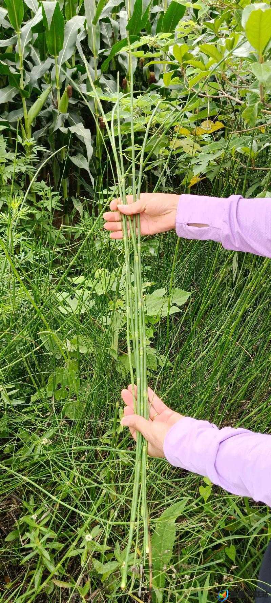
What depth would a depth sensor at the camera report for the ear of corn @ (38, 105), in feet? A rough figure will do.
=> About 9 ft from the camera.
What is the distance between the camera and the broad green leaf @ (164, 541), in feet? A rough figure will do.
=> About 5 ft from the camera.
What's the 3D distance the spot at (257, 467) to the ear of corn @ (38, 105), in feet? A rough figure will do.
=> Close to 7 ft.
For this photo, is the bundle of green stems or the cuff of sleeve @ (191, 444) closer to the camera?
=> Should be the cuff of sleeve.
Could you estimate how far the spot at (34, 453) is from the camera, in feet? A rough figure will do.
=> Approximately 5 ft.
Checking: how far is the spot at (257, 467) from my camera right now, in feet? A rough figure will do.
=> I'd say 4 ft.
